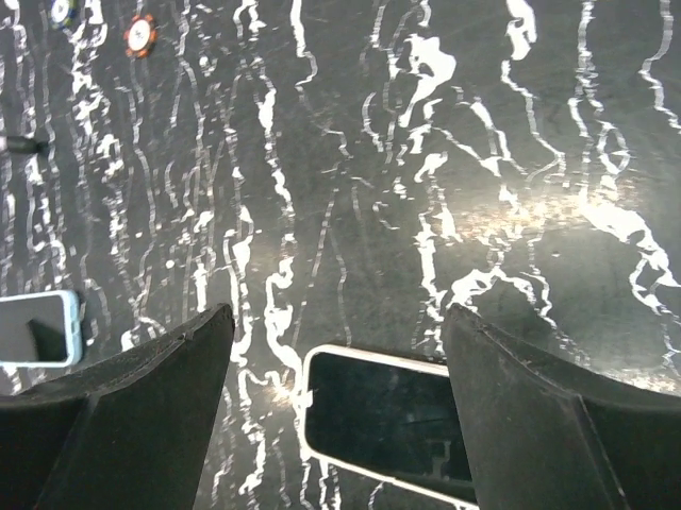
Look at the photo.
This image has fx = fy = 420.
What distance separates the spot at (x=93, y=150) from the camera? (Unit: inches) Somewhere near 16.3 inches.
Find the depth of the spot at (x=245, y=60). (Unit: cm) Depth: 32.8 centimeters.
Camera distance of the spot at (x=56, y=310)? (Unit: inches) The camera is 16.4 inches from the spot at (x=56, y=310).
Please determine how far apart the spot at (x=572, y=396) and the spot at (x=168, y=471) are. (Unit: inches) My estimate is 3.4 inches.
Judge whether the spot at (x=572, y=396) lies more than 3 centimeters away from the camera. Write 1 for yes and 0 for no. 1
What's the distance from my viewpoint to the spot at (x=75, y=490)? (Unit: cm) That's 6.4 centimeters.
